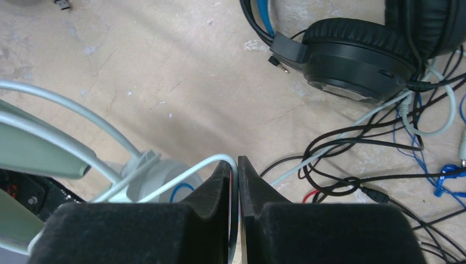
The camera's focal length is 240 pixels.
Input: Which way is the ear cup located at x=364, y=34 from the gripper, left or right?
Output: right
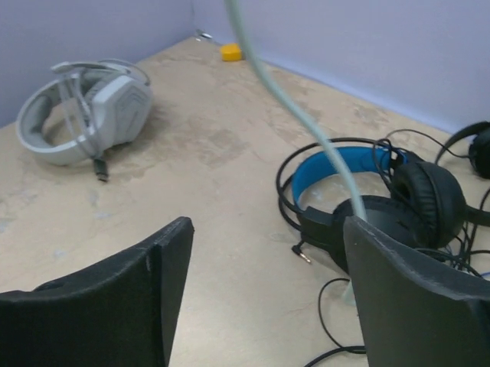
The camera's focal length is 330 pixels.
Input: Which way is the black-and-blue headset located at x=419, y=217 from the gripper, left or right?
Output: right
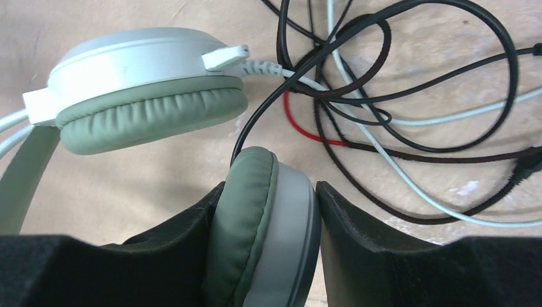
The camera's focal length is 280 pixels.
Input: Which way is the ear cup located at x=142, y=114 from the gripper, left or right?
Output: left
